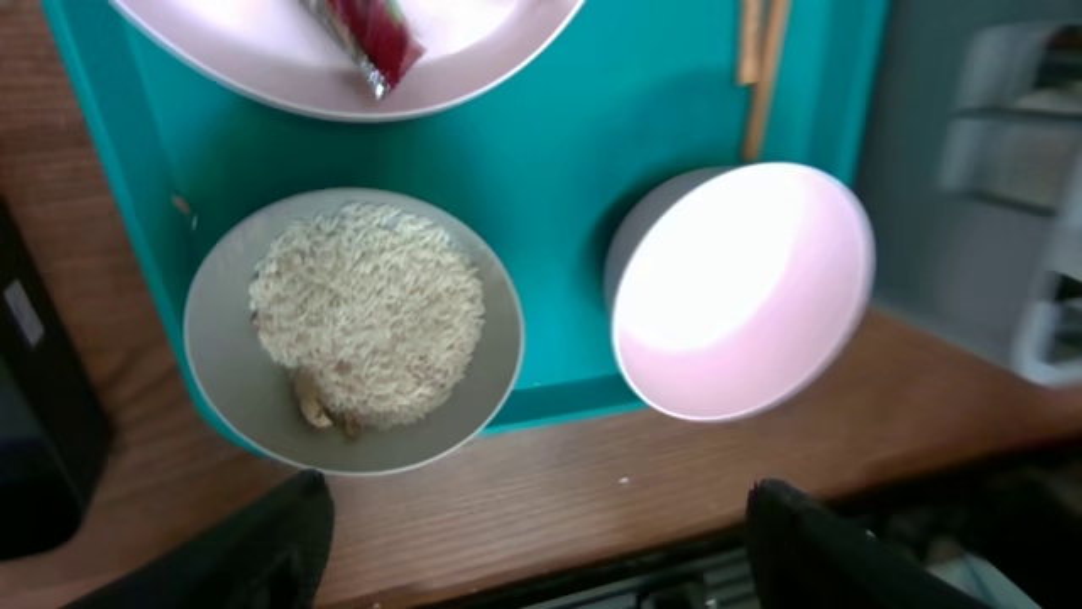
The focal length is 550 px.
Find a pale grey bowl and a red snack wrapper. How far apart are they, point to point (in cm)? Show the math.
Pale grey bowl: pixel (242, 381), depth ≈ 21.5 cm
Red snack wrapper: pixel (366, 26), depth ≈ 16.8 cm
Difference in the image plane ≈ 13.2 cm
Depth difference = 21.5 - 16.8 = 4.7 cm
Distance = √(difference in the image plane² + depth difference²) = √(13.2² + 4.7²) = 14.0 cm
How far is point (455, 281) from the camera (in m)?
0.24
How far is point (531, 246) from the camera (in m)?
0.25
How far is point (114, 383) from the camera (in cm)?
23.5
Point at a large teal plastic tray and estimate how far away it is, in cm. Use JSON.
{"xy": [617, 115], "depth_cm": 23.2}
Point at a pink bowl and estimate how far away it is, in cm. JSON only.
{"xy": [741, 261], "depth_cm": 26.1}
